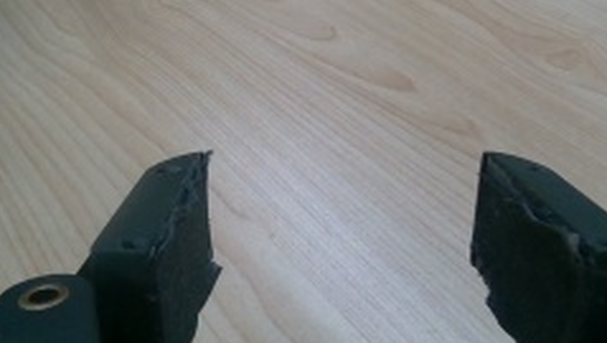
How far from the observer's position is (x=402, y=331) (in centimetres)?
18.9

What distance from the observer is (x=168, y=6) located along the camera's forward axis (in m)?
0.30

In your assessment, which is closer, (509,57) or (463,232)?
(463,232)

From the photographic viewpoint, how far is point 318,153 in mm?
233

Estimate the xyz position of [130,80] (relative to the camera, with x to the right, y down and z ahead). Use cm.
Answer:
(-8.5, -4.5, 27.1)

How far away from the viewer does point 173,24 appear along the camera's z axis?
0.952 feet

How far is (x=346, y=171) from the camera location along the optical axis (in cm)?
22.7

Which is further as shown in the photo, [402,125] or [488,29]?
[488,29]

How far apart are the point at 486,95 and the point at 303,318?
4.87 inches

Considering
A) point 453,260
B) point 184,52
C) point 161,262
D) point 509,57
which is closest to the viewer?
point 161,262

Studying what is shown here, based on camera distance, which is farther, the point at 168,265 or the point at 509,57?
the point at 509,57

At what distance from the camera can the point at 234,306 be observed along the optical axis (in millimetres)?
201

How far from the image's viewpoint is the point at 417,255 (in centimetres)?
20.3

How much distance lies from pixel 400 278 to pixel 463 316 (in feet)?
0.08

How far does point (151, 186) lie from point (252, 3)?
0.23 meters

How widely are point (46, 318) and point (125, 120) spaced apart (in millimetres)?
207

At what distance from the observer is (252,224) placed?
0.22 m

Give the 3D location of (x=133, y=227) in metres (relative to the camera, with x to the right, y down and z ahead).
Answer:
(-0.023, 0.007, 0.073)

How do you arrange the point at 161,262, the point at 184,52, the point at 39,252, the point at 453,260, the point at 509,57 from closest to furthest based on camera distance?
the point at 161,262, the point at 453,260, the point at 39,252, the point at 509,57, the point at 184,52

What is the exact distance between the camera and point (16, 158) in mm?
253

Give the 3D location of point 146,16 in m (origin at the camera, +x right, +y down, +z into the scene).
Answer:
(-0.085, -0.084, 0.297)

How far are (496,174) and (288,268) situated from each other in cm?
12.7

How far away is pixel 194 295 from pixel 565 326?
53mm
